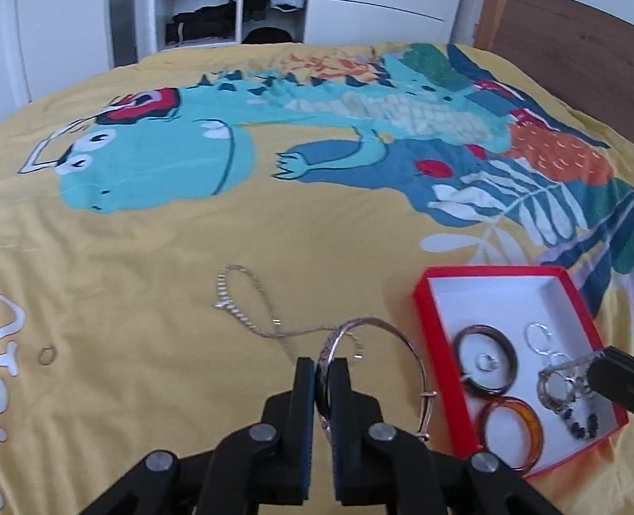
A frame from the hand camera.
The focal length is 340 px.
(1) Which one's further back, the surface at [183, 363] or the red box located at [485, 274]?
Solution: The red box located at [485, 274]
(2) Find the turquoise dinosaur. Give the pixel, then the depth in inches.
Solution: [154, 158], 17.5 in
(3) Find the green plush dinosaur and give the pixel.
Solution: Not found
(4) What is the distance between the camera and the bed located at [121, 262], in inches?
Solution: 12.2 in
